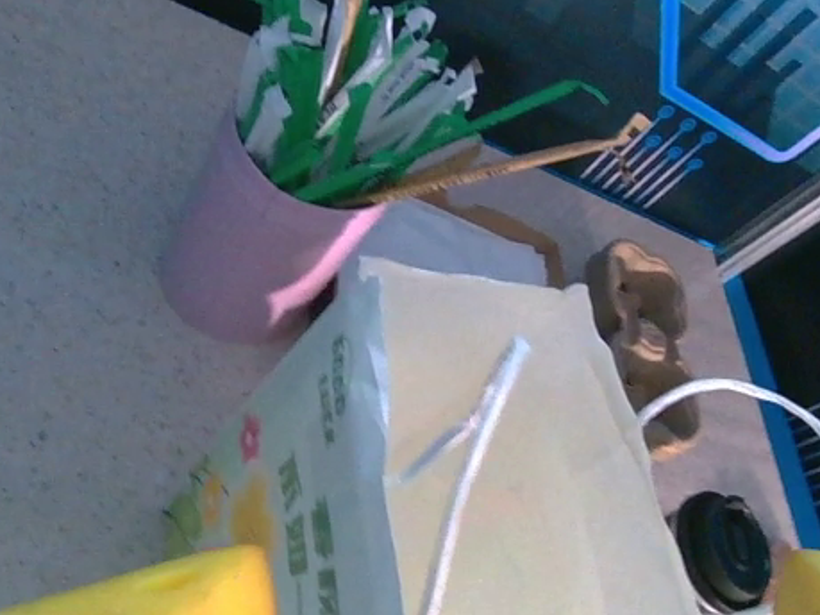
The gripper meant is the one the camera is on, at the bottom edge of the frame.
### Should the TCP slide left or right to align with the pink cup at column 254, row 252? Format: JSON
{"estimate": "left"}

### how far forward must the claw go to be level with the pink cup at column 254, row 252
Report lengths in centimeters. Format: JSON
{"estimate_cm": 30.6}

